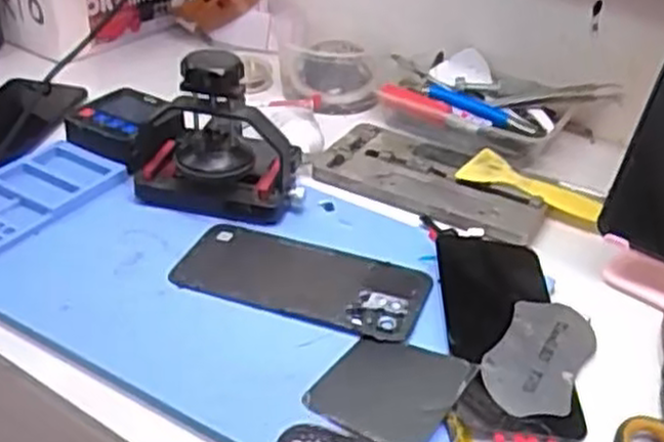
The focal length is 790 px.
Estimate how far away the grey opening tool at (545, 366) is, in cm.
45.7
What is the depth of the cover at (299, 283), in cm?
49.9
